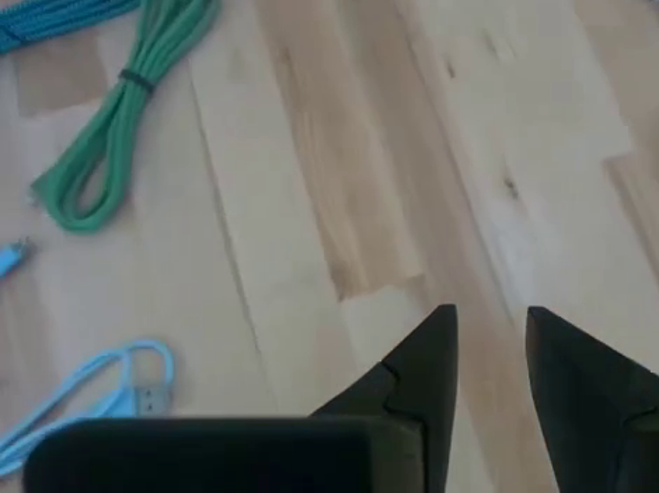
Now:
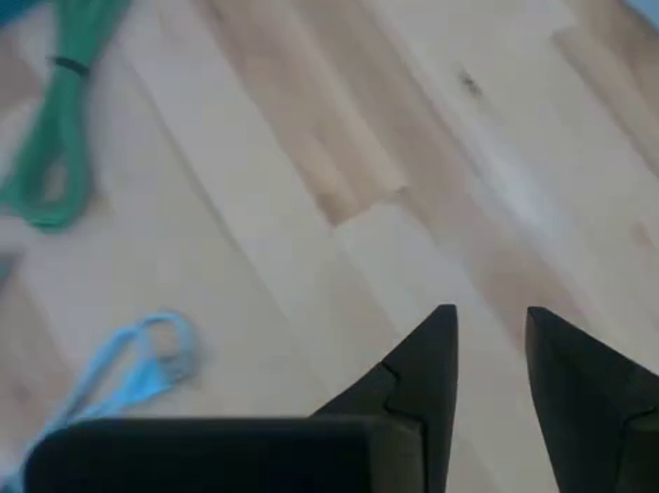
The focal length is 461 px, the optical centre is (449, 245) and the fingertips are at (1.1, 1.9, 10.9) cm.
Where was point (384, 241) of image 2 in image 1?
[385, 326]
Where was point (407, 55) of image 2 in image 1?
[458, 145]
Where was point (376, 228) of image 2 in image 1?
[380, 309]
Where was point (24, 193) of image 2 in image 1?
[60, 191]
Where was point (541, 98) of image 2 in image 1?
[579, 220]
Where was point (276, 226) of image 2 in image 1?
[286, 285]
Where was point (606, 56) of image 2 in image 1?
[656, 194]
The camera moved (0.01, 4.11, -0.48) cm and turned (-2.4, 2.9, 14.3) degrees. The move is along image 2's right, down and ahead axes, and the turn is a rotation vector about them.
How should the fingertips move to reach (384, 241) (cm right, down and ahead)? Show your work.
Same point in image 1: (385, 326)
Lens distortion: small
Without the rotation = (385, 326) rotated by (2.4, -2.9, -14.3) degrees = (381, 323)
Parallax in y = 323 - 241 = 82 px
Pixels from centre = 323 - 245 = 78 px
Depth = (focal length * move down - pixels from centre * move ahead) / parallax = (461 * 4.11 - 78 * (-0.48)) / 82 = (1894.71 - (-37.44)) / 82 = 1932.15 / 82 = 23.6 cm
Right of the camera = (x - centre x) * depth / focal length = (384 - 449) * 23.6 / 461 = -3.3 cm
Down from the camera = (y - centre y) * depth / focal length = (241 - 245) * 23.6 / 461 = -0.2 cm
Offset = (right, down, depth) - fingertips = (-3.3, -0.2, 23.6) - (1.1, 1.9, 10.9) = (-4.4, -2.1, 12.7) cm
Between the fingers? no
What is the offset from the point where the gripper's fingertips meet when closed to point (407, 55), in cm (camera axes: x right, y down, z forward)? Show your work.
Same point in image 1: (458, 145)
Lens distortion: small
Without the rotation = (458, 145) rotated by (2.4, -2.9, -14.3) degrees = (407, 128)
Parallax in y = 128 - 55 = 73 px
Pixels from centre = 128 - 245 = -117 px
Depth = (focal length * move down - pixels from centre * move ahead) / parallax = (461 * 4.11 - (-117) * (-0.48)) / 73 = (1894.71 - 56.16) / 73 = 1838.55 / 73 = 25.2 cm
Right of the camera = (x - centre x) * depth / focal length = (407 - 449) * 25.2 / 461 = -2.3 cm
Down from the camera = (y - centre y) * depth / focal length = (55 - 245) * 25.2 / 461 = -10.4 cm
Offset = (right, down, depth) - fingertips = (-2.3, -10.4, 25.2) - (1.1, 1.9, 10.9) = (-3.4, -12.3, 14.3) cm
Between the fingers? no
